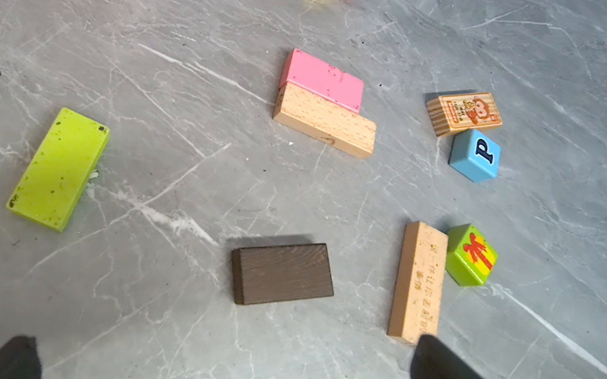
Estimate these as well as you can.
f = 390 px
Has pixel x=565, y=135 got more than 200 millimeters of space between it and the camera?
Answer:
Yes
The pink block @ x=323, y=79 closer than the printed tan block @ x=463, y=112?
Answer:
Yes
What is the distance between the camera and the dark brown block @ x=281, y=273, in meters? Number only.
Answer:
0.242
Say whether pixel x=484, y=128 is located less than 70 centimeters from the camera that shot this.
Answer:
Yes
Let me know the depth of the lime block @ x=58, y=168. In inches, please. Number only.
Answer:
7.6
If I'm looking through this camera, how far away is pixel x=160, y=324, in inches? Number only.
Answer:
8.5
